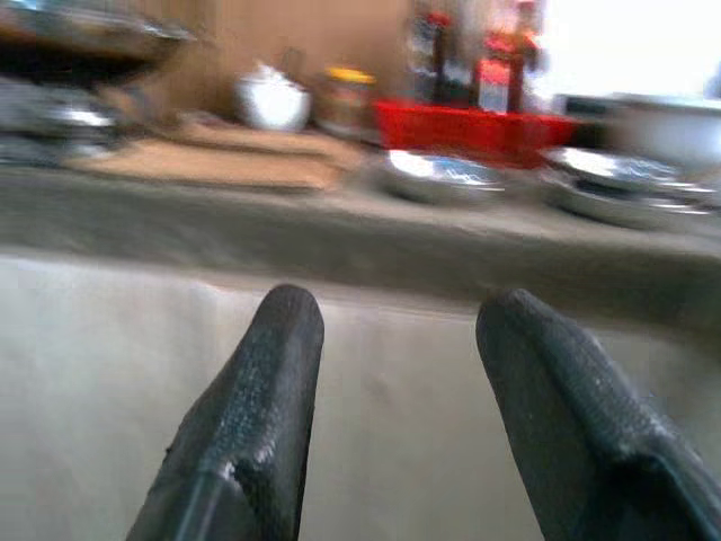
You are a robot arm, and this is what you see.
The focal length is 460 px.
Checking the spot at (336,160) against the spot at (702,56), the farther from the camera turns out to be the spot at (702,56).
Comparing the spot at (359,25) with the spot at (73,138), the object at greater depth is the spot at (359,25).
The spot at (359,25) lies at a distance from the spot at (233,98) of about 30.2 centimetres.
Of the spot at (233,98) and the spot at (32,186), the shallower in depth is the spot at (32,186).
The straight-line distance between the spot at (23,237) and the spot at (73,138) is 25.2 centimetres.
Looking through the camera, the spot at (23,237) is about 49.8 centimetres away.
